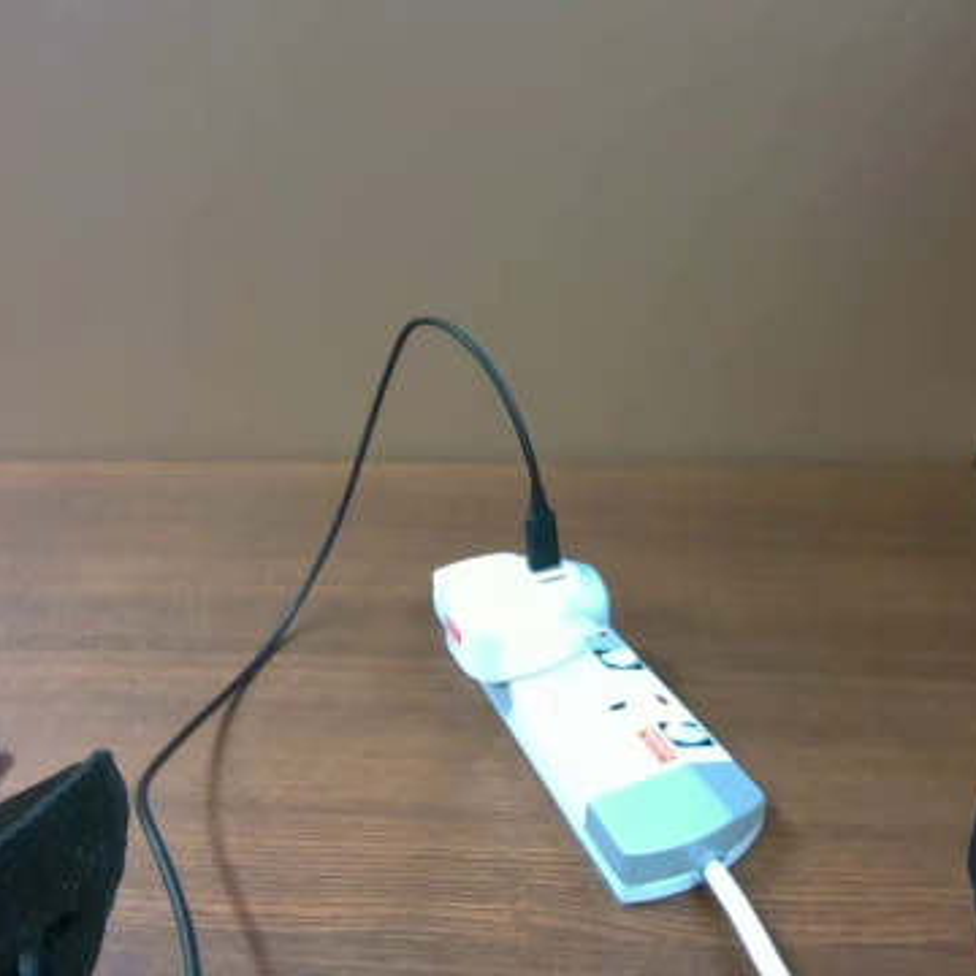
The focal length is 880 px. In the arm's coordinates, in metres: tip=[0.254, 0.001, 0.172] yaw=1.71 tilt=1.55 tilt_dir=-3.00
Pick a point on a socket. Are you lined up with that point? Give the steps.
Socket: pixel (600, 719)
Spot straight below the gripper: below the picture
Offset right in the picture ≈ 0.019 m
Offset up in the picture ≈ 0.207 m
Picture right, in the arm's axes = (cos(yaw), sin(yaw)) = (cos(1.71), sin(1.71)) = (-0.139, 0.990)
Picture up, in the arm's axes = (-sin(yaw), cos(yaw)) = (-0.990, -0.139)
Move = offset right × picture right + offset up × picture up = 0.019 × (-0.139, 0.990) + 0.207 × (-0.990, -0.139) = (-0.208, -0.010) m
Target = tip + move = (0.254, 0.001) + (-0.208, -0.010) = (0.046, -0.009) m
Length of the move = √((-0.208)² + (-0.010)²) = 0.208 m
Lined up (within 0.02 m)? 0.208 ≥ 0.02, so no
